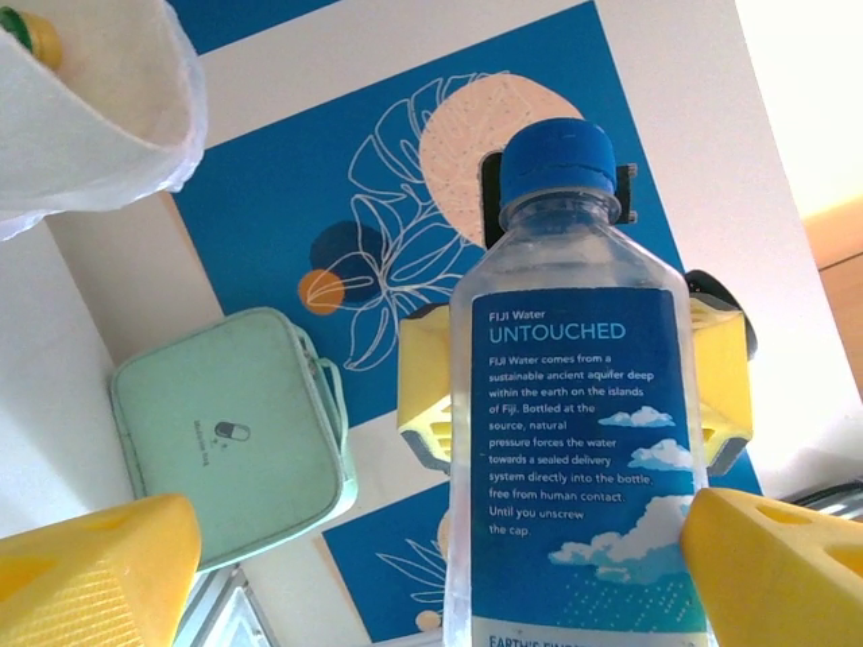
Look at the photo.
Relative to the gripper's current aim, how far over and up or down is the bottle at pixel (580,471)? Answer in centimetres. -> 2.5 centimeters right; 0.8 centimeters up.
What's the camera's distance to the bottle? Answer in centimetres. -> Roughly 9.3 centimeters.
